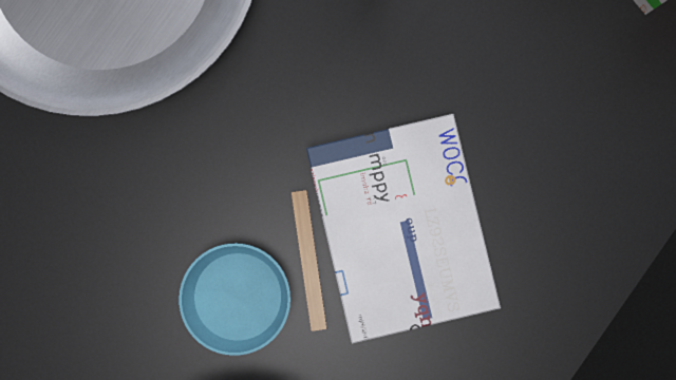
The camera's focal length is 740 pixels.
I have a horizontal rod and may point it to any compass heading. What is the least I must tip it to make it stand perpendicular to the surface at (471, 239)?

90 degrees.

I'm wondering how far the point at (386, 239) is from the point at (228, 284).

9 centimeters.

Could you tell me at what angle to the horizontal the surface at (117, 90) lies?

24 degrees.

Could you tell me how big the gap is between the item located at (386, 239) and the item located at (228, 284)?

3 centimeters.

